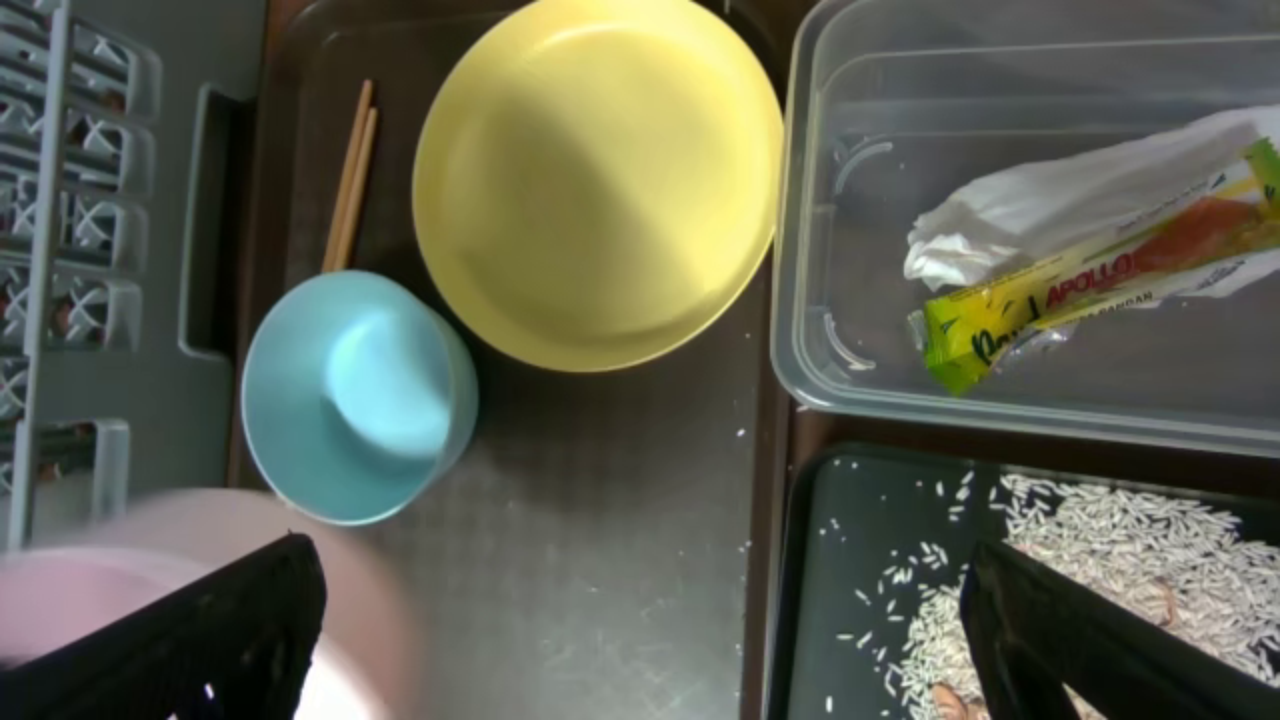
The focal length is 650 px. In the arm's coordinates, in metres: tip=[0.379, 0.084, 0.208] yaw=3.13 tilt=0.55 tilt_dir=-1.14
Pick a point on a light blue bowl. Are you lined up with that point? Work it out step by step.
Light blue bowl: at (357, 387)
Spot straight below the gripper: (753, 462)
Gap right in the image ≈ -0.213 m
Gap up in the image ≈ 0.035 m
Image right, in the arm's axes = (cos(yaw), sin(yaw)) = (cos(3.13), sin(3.13)) = (-1.000, 0.012)
Image up, in the arm's axes = (-sin(yaw), cos(yaw)) = (-0.012, -1.000)
Move = gap right × image right + gap up × image up = -0.213 × (-1.000, 0.012) + 0.035 × (-0.012, -1.000) = (0.213, -0.038) m
New position = tip + move = (0.379, 0.084) + (0.213, -0.038) = (0.592, 0.046) m
Distance to move = √(0.213² + (-0.038)²) = 0.216 m
Lined up (within 0.02 m)? 0.216 ≥ 0.02, so no
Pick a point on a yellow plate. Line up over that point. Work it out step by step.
Yellow plate: at (597, 161)
Spot straight below the gripper: (753, 462)
Gap right in the image ≈ -0.076 m
Gap up in the image ≈ 0.147 m
Image right, in the arm's axes = (cos(yaw), sin(yaw)) = (cos(3.13), sin(3.13)) = (-1.000, 0.012)
Image up, in the arm's axes = (-sin(yaw), cos(yaw)) = (-0.012, -1.000)
Move = gap right × image right + gap up × image up = -0.076 × (-1.000, 0.012) + 0.147 × (-0.012, -1.000) = (0.074, -0.148) m
New position = tip + move = (0.379, 0.084) + (0.074, -0.148) = (0.453, -0.064) m
Distance to move = √(0.074² + (-0.148)²) = 0.165 m
Lined up before moving (within 0.02 m)? 0.165 ≥ 0.02, so no
